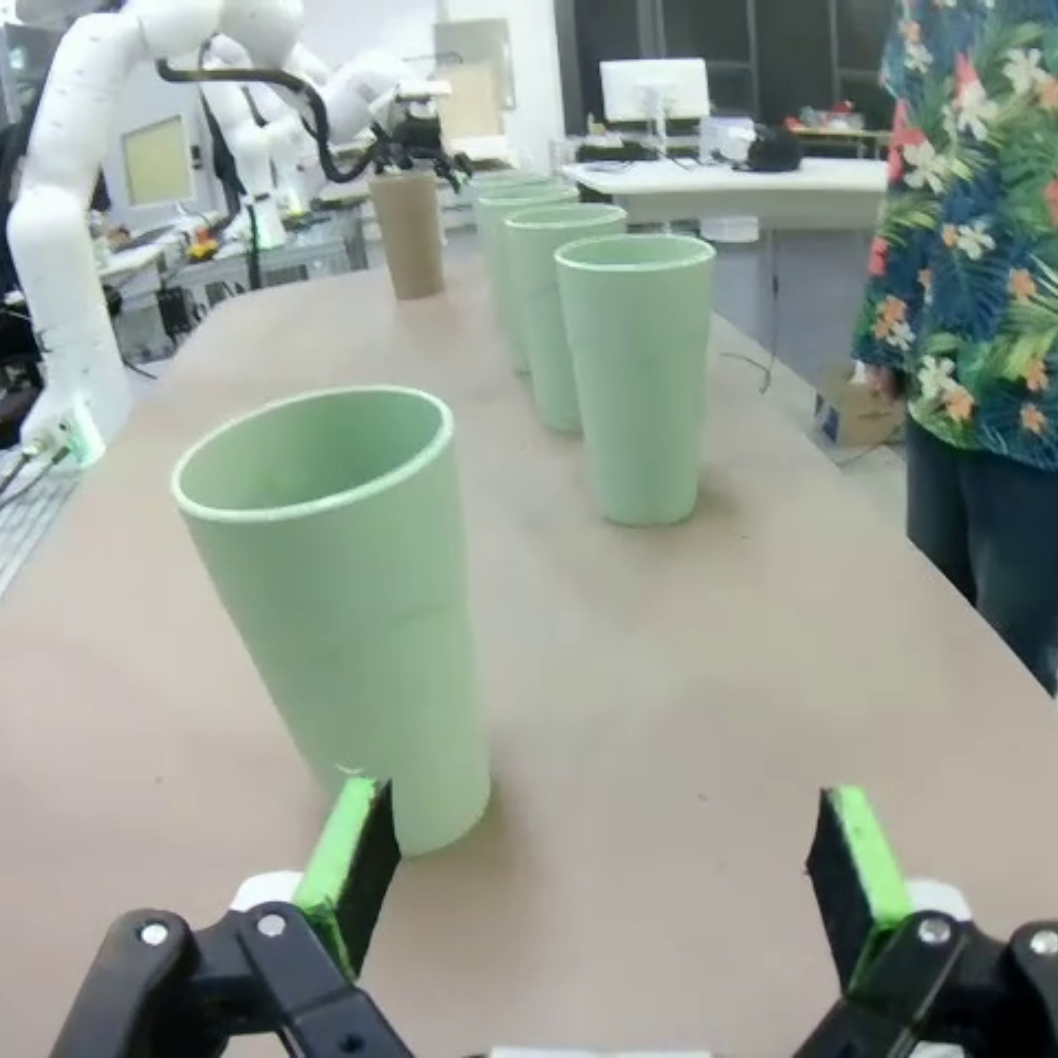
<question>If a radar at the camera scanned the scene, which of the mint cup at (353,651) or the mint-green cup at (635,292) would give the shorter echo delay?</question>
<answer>the mint cup</answer>
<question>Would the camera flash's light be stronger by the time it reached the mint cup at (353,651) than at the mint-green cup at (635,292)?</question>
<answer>yes</answer>
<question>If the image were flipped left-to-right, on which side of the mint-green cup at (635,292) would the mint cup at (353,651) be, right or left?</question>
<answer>right</answer>
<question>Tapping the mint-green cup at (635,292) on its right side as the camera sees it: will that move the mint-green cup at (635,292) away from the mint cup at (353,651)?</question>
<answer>no</answer>
